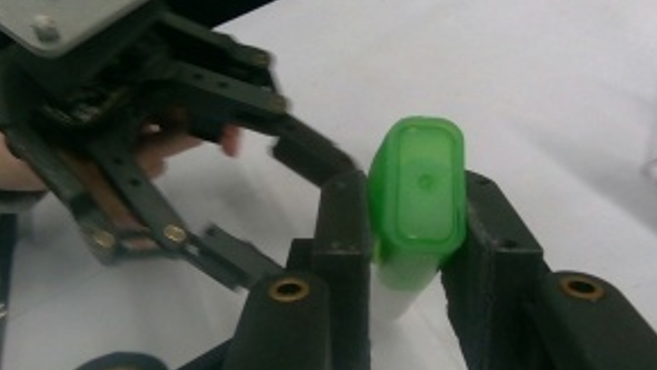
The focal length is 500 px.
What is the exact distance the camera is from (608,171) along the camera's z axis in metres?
0.24

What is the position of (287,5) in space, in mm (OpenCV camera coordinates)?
(-38, -171, 471)

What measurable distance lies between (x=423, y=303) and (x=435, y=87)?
0.529 ft

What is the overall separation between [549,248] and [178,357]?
180mm

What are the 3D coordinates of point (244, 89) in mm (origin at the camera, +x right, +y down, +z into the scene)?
(-33, -38, 201)

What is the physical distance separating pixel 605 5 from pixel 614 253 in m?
0.21

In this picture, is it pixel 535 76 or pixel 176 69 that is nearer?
pixel 176 69

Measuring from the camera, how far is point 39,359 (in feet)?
0.86

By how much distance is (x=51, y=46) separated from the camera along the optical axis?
14.8 cm

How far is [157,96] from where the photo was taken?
0.653 feet

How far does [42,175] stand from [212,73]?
0.234 feet

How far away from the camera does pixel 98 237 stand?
16.6 cm

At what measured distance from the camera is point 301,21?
44.3cm

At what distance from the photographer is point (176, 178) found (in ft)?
1.11

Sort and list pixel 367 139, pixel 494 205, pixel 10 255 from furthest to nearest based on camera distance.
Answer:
1. pixel 10 255
2. pixel 367 139
3. pixel 494 205

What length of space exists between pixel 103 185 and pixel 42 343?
0.13 m

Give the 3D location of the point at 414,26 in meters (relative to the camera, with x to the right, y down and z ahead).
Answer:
(0.069, -0.126, 0.386)

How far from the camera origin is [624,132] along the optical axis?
25.0cm

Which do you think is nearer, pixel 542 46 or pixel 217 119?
pixel 217 119

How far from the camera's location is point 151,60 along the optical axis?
19.6 cm

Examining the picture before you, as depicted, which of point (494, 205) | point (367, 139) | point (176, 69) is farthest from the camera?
point (367, 139)

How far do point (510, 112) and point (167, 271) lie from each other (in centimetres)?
21.8

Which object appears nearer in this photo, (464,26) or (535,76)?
(535,76)
